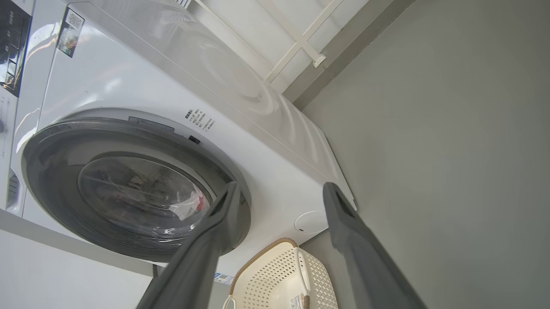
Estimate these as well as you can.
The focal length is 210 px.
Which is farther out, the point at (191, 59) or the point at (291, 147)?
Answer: The point at (291, 147)
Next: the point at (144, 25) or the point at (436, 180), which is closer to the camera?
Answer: The point at (144, 25)
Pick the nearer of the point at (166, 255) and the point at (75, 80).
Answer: The point at (75, 80)
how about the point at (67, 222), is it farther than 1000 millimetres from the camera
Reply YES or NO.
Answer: NO
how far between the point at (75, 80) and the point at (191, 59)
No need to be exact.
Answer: Roughly 198 millimetres
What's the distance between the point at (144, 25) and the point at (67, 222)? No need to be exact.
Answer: Roughly 482 millimetres
